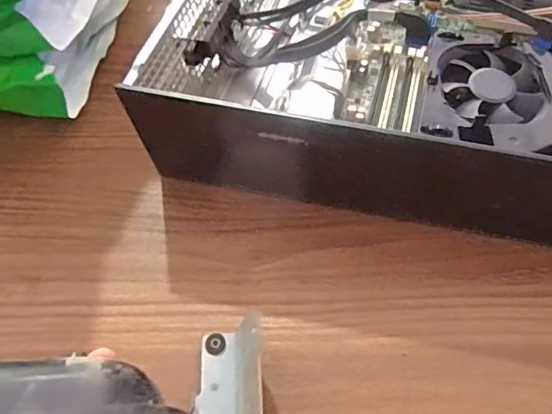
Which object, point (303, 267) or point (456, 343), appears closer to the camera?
point (456, 343)

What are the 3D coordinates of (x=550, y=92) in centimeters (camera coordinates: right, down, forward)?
(20.1, -8.3, 33.6)

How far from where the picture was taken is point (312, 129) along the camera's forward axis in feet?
1.305

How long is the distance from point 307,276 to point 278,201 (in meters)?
0.064

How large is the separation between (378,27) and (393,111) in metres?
0.109

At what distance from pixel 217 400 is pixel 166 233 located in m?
0.123

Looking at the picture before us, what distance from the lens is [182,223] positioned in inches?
15.80

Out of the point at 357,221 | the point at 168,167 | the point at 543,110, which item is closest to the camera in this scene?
the point at 543,110

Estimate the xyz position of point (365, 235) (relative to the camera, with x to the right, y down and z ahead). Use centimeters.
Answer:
(6.8, 2.1, 37.7)

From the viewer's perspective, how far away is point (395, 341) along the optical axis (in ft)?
1.108

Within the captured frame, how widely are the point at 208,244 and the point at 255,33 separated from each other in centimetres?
22.2

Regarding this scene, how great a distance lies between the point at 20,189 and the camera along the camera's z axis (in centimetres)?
43.7

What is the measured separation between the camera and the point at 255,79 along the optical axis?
0.468 m

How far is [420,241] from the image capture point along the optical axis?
367mm

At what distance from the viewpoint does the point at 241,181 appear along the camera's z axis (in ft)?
1.351

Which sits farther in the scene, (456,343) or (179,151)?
(179,151)

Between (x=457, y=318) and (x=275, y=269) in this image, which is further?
(x=275, y=269)

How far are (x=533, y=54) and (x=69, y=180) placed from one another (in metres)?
0.375

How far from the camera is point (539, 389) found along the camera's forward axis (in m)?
0.312

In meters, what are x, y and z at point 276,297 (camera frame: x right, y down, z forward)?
(0.003, 0.060, 0.365)

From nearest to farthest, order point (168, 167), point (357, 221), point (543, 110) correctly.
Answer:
point (543, 110), point (357, 221), point (168, 167)

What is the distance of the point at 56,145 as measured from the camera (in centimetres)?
45.2

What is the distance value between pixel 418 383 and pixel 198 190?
0.699 ft
